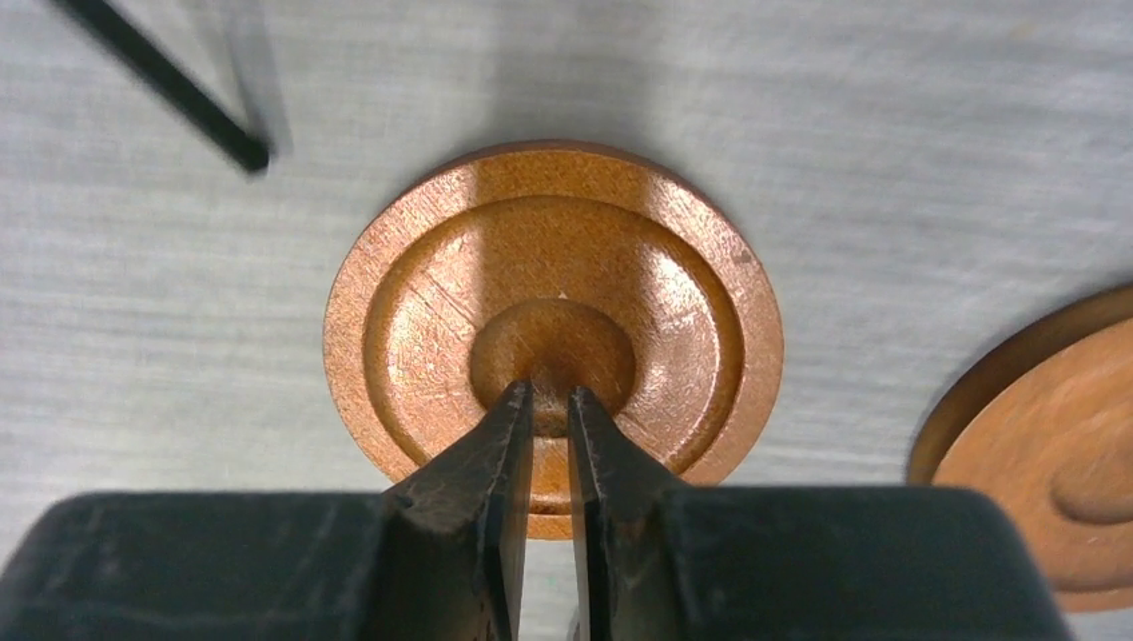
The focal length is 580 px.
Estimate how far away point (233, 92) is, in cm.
12.0
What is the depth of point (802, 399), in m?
0.155
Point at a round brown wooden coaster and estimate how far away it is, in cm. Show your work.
Pixel: (552, 270)
Endpoints: (340, 413), (756, 257)
Size in pixels = √((756 − 340)² + (413 − 257)²) = 444 px
True size ≈ 10.9 cm
Distance from the camera = focal length × true size ÷ size in pixels = 580 × 10.9 ÷ 444 = 14.2 cm
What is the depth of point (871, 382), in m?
0.152
